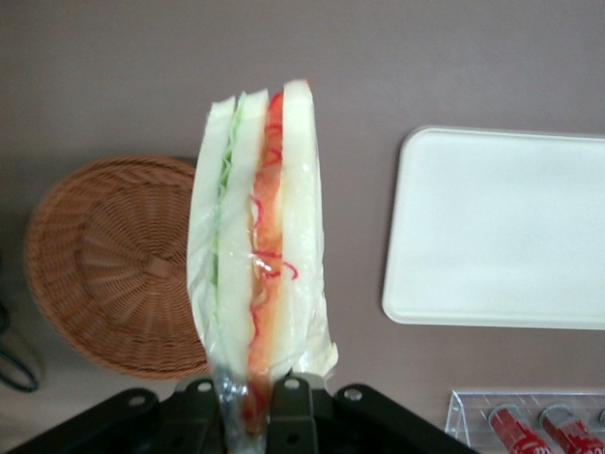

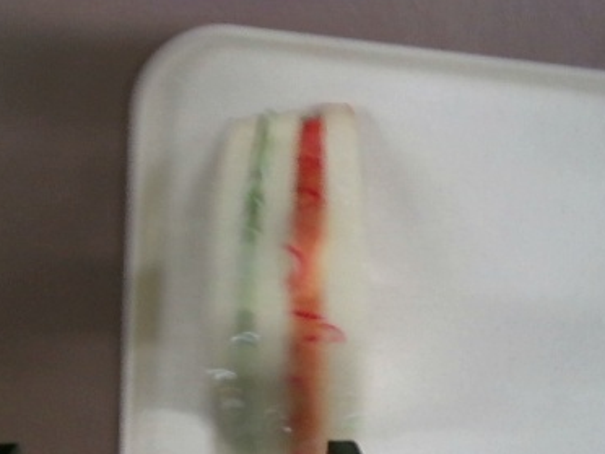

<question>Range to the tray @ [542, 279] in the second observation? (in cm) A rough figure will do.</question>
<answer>27 centimetres</answer>
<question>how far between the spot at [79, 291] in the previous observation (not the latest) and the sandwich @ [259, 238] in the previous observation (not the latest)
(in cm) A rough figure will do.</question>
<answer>46 centimetres</answer>
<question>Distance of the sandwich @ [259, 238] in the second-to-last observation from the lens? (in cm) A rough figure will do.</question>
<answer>13 centimetres</answer>
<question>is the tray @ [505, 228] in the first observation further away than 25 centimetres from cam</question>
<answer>yes</answer>
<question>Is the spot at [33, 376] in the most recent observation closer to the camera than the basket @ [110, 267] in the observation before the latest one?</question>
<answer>yes</answer>
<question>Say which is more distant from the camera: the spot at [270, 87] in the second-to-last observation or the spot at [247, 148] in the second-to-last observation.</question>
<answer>the spot at [270, 87] in the second-to-last observation</answer>
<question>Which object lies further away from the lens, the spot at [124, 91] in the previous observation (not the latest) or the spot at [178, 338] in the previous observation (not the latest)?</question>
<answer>the spot at [178, 338] in the previous observation (not the latest)</answer>
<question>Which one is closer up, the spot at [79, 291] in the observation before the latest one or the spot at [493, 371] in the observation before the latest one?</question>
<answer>the spot at [79, 291] in the observation before the latest one</answer>
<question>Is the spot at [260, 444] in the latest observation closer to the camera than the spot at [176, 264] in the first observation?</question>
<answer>yes</answer>
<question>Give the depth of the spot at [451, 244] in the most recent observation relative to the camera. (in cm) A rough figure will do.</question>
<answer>26 centimetres</answer>
